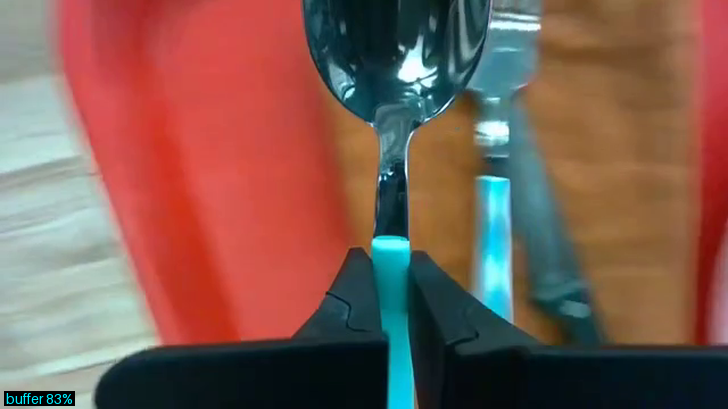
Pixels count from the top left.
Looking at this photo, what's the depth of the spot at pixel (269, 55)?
0.135 m
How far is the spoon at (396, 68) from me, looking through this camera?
0.090 m
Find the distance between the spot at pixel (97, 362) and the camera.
0.160 m
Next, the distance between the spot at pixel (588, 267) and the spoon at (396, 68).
0.112 m
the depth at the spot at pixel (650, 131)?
0.130 m
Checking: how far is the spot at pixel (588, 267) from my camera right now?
0.143 m
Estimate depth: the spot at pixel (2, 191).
0.145 m
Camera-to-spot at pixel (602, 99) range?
0.129 m
